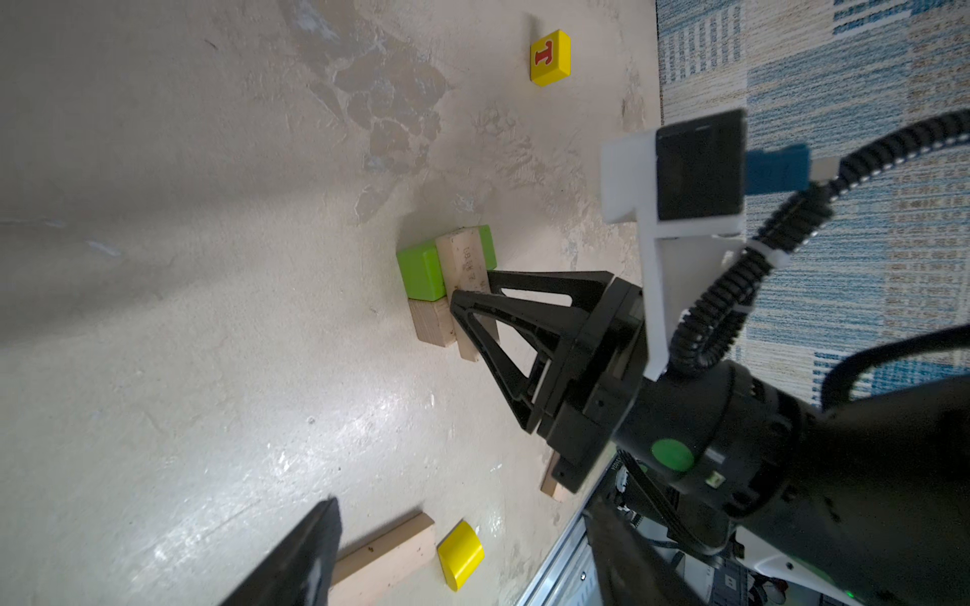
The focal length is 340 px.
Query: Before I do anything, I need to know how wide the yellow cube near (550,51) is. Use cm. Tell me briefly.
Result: A gripper closing on the yellow cube near (550,51) needs an opening of about 3.4 cm.
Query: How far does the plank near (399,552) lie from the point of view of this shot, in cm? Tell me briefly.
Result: In this image, the depth of the plank near (399,552) is roughly 21.7 cm.
